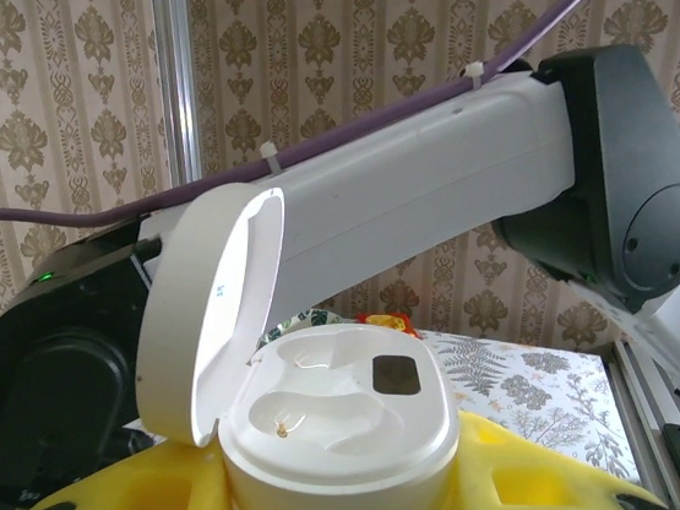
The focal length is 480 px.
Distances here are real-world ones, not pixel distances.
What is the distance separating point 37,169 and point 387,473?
2.275 feet

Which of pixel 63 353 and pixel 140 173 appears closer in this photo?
pixel 63 353

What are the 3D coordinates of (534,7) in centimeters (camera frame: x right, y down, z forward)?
(25.6, -32.4, 63.5)

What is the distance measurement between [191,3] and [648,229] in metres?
0.80

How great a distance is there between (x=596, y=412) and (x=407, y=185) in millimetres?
483

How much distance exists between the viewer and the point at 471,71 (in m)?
0.22

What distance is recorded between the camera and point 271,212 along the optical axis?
103 millimetres

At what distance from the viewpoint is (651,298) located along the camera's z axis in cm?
23.8

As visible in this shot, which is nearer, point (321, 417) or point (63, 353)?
point (321, 417)

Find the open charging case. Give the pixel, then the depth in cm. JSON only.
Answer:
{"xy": [343, 465], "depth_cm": 6.3}

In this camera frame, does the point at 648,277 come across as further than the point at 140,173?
No

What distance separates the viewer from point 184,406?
6.6 centimetres

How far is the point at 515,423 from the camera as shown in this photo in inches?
20.61

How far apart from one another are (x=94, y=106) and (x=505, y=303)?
0.68 metres

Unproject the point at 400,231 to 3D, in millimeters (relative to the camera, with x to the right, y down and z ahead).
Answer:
(25, -10, 201)

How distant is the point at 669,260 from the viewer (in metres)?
0.23

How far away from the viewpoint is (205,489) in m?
0.06

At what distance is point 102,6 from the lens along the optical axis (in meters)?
0.69
